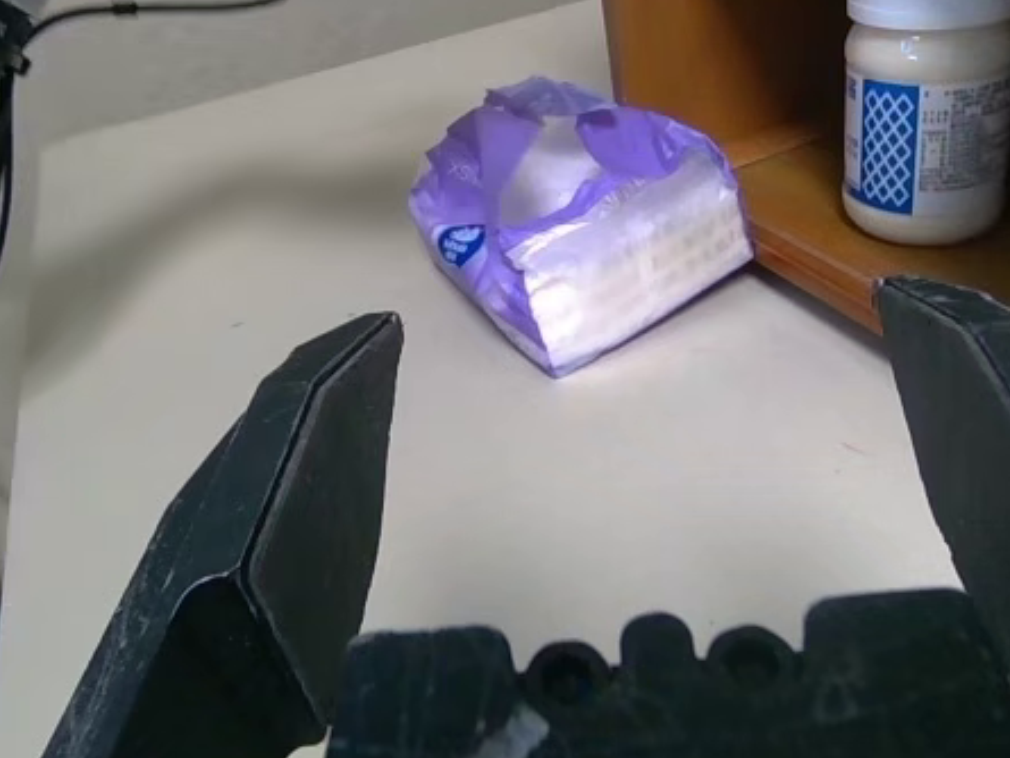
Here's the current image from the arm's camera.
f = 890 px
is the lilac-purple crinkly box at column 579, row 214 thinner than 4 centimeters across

No

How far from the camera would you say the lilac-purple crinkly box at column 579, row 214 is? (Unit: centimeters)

The lilac-purple crinkly box at column 579, row 214 lies at roughly 27.9 centimeters from the camera.

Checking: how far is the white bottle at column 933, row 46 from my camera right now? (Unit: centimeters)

In camera coordinates, the white bottle at column 933, row 46 has a depth of 25.6 centimeters.

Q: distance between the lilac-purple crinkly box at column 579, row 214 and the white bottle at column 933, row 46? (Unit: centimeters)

The Euclidean distance from the lilac-purple crinkly box at column 579, row 214 to the white bottle at column 933, row 46 measures 11.4 centimeters.

